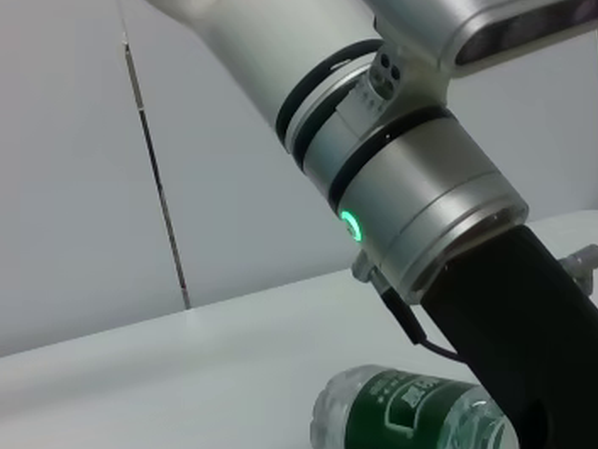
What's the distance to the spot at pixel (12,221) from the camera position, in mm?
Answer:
Approximately 824 mm.
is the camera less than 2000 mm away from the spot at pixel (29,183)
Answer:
yes
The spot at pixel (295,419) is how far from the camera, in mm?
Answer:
The depth is 592 mm.
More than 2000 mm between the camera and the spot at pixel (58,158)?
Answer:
no
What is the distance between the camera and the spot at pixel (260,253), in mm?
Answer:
873 mm from the camera.
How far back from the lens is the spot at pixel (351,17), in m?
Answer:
I'd say 0.401 m.
